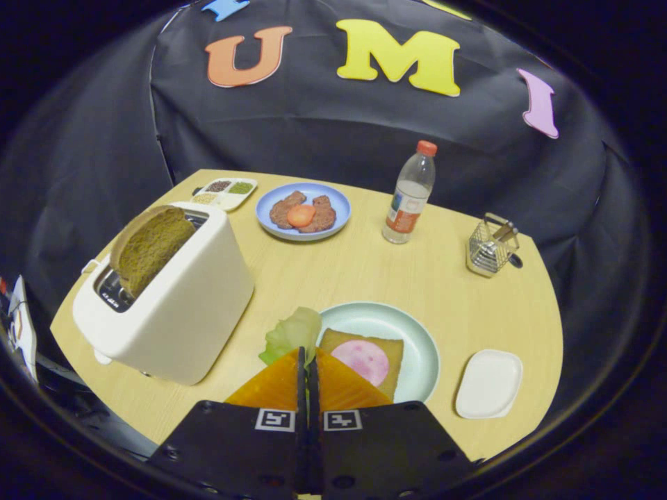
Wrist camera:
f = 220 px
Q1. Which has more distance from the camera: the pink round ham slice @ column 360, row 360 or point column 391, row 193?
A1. point column 391, row 193

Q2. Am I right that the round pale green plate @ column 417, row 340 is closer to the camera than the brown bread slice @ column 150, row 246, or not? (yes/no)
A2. no

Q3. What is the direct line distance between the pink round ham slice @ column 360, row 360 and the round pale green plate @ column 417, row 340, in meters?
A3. 0.091

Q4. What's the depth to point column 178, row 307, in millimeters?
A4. 161

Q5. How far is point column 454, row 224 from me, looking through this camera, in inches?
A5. 20.8

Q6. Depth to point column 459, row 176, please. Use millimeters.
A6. 608

